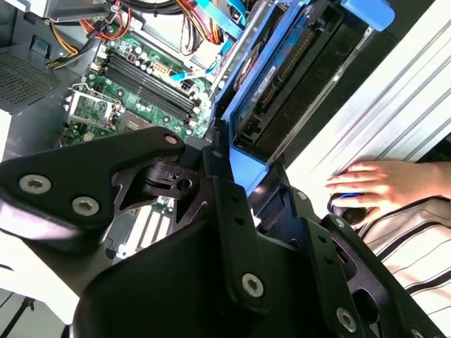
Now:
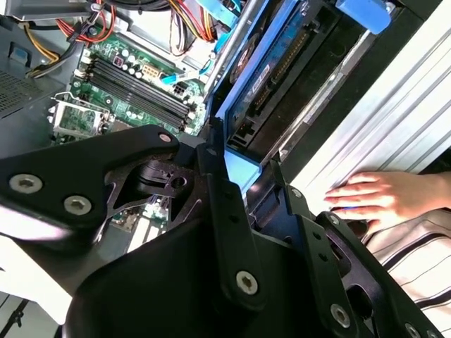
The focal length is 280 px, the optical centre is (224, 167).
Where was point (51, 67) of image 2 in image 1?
[69, 60]
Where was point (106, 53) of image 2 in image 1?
[121, 49]
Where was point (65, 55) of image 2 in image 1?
[83, 49]
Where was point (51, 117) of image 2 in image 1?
[67, 106]
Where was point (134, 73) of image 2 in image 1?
[145, 69]
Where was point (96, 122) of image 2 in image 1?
[107, 112]
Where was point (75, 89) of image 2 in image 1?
[89, 81]
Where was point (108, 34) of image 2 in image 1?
[124, 33]
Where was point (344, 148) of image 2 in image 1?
[344, 138]
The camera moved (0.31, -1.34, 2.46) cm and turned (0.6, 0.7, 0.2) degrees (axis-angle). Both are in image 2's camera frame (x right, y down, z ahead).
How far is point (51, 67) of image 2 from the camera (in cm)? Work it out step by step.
Match in image 1: (69, 60)
Lens distortion: small
Without the rotation = (69, 60) rotated by (-0.6, -0.7, -0.2) degrees = (65, 63)
Disparity in x = 65 - 51 = 14 px
Pixels from centre = 65 - 224 = -159 px
Depth = (focal length × move right - pixels from centre × move ahead) / disparity = (280 × 0.31 - (-159) × 2.46) / 14 = (86.8 - (-391.14)) / 14 = 477.94 / 14 = 34.1 cm
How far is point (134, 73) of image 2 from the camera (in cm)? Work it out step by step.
Match in image 1: (145, 69)
Lens distortion: small
Without the rotation = (145, 69) rotated by (-0.6, -0.7, -0.2) degrees = (141, 72)
Disparity in x = 141 - 134 = 7 px, too small to triangulate
Depth by eye ≈ 35.4 cm
